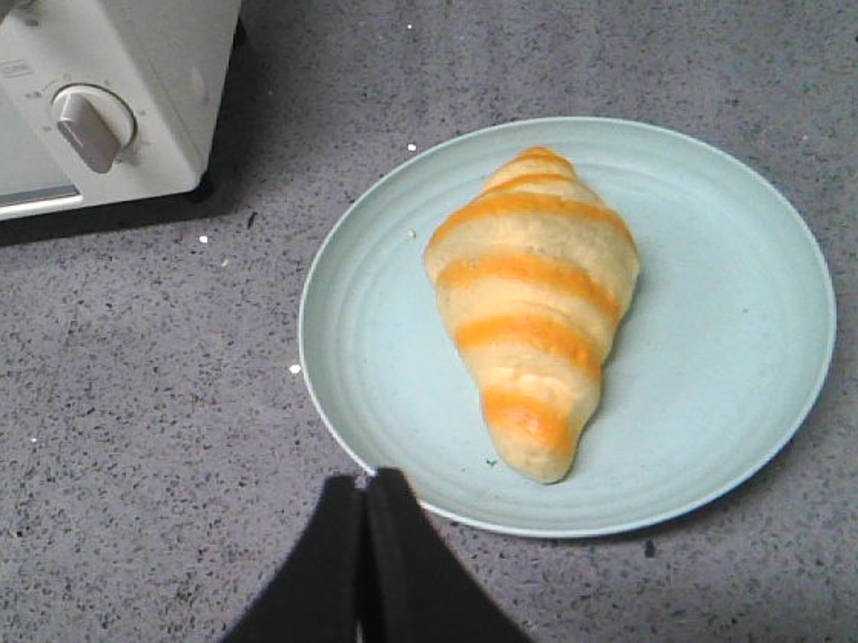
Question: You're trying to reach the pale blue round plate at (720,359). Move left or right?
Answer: right

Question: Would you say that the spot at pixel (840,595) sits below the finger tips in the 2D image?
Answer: yep

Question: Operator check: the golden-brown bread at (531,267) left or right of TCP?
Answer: right

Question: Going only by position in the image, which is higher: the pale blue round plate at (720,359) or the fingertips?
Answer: the pale blue round plate at (720,359)

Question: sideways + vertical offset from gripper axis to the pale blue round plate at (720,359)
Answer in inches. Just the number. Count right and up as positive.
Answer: 5.3, -1.7

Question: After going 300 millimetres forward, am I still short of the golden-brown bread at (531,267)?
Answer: nope

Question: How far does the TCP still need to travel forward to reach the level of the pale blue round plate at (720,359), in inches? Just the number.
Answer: 6.5

